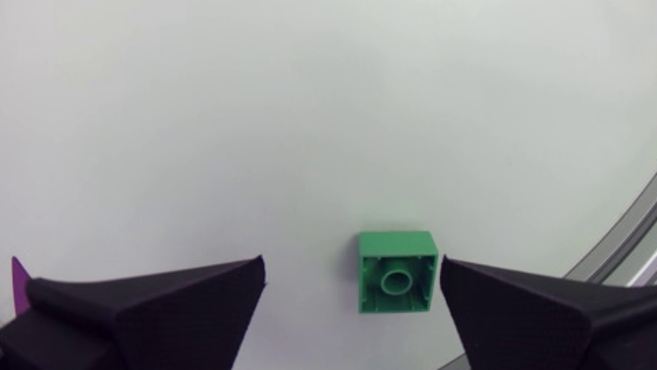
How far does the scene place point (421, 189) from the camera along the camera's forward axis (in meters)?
0.134

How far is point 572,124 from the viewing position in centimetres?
11.6

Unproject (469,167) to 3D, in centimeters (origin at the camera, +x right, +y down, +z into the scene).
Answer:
(6.2, -0.8, 12.8)

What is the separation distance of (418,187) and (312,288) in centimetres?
7.4

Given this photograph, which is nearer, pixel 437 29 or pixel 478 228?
pixel 437 29

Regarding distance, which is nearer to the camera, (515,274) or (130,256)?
(515,274)

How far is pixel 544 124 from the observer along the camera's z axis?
118 millimetres

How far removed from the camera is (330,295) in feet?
0.514

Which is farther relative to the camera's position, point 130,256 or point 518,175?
point 130,256

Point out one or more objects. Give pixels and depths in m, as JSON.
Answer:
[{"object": "green brick", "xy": [397, 270], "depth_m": 0.122}]

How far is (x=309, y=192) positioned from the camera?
138 mm

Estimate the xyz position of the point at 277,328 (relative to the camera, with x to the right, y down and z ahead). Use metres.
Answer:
(-0.031, 0.083, 0.169)

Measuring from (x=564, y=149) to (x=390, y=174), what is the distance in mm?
88

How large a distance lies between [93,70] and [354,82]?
0.454 ft

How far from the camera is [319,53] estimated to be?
0.118 m

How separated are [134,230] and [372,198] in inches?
5.28

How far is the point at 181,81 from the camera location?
126 millimetres

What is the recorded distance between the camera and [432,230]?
140 mm
